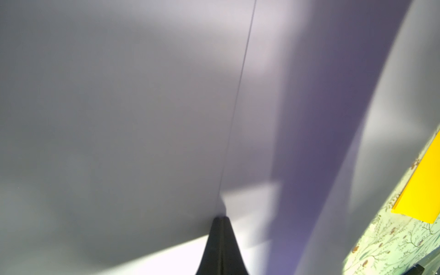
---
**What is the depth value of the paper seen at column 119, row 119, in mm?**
58 mm

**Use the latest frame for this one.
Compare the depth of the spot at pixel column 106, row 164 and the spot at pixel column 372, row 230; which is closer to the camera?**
The spot at pixel column 106, row 164

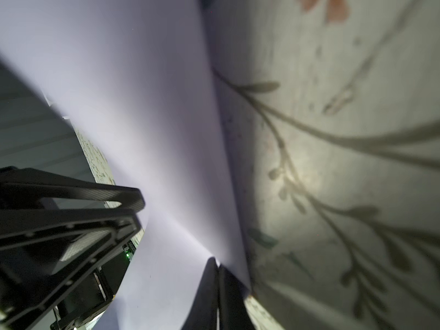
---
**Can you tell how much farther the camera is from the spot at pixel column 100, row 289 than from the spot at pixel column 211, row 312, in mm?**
297 mm

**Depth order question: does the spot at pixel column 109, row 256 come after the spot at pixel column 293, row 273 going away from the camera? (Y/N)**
Y

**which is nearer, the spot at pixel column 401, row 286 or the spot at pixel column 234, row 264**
The spot at pixel column 401, row 286

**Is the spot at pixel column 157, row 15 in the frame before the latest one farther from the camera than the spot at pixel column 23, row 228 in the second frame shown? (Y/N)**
N

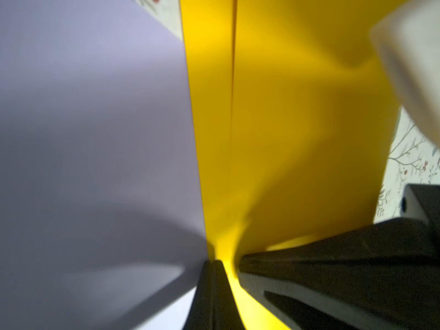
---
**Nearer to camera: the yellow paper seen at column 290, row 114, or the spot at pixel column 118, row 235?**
The spot at pixel column 118, row 235

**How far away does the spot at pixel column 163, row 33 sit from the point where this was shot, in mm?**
65 mm

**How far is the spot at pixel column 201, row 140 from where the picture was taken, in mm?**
79 mm

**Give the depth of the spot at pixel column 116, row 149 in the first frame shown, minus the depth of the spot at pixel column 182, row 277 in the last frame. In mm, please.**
-26 mm

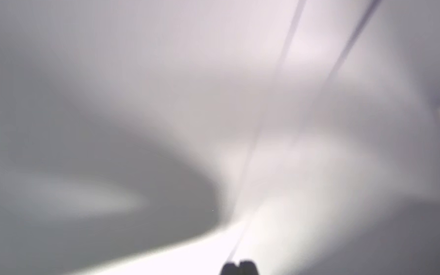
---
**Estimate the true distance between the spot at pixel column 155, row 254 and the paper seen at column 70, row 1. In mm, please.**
64 mm

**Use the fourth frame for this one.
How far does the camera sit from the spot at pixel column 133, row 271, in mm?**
96 mm

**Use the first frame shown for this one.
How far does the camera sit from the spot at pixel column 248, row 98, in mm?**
74 mm

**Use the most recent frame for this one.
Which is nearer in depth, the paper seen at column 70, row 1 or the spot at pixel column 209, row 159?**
The paper seen at column 70, row 1

